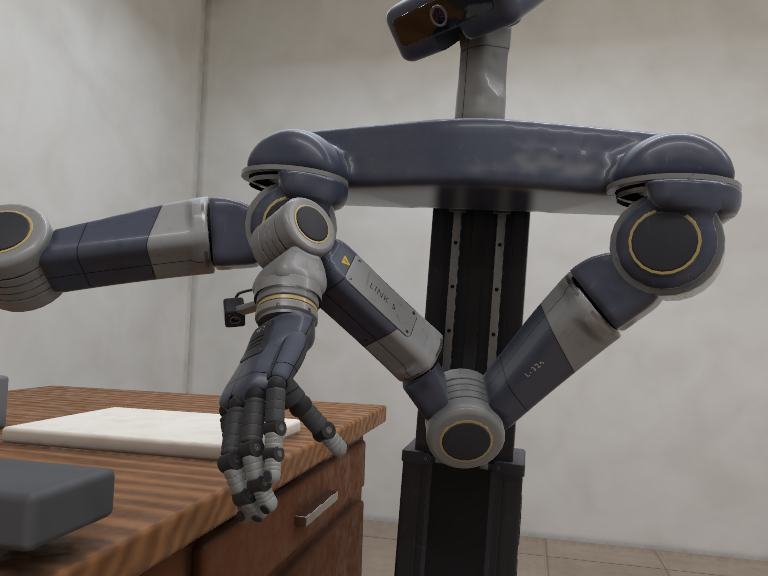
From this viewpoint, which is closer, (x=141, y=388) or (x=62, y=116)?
(x=62, y=116)

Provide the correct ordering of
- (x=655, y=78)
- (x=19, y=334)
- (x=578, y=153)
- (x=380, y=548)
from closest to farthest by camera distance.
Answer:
1. (x=578, y=153)
2. (x=19, y=334)
3. (x=380, y=548)
4. (x=655, y=78)

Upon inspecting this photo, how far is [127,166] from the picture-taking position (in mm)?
3597

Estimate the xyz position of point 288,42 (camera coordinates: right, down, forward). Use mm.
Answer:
(-659, -1694, 4262)

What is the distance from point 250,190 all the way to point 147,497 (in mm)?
3481

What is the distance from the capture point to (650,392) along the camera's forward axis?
3581 millimetres

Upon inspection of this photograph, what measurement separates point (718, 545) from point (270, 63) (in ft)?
13.404

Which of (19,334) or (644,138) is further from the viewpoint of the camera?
(19,334)

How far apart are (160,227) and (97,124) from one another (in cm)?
307.7

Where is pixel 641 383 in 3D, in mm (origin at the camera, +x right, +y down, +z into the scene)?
(1499, 556, 3596)

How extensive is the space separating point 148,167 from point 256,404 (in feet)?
11.979

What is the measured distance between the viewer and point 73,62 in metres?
3.162

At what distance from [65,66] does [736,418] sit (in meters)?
4.047

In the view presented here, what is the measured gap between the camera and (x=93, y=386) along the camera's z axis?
10.966 ft

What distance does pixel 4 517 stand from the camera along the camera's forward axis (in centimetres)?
64.4

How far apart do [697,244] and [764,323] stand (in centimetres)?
343.5

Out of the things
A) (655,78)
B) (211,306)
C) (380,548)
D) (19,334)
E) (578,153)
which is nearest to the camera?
(578,153)

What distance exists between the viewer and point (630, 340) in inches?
142.74

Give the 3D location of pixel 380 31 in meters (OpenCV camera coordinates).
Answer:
(-0.023, -1.708, 4.114)

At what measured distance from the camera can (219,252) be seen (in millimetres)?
688

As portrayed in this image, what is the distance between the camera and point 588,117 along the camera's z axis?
376.9 cm

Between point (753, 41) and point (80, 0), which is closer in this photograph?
point (80, 0)

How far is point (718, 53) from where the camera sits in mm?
3625
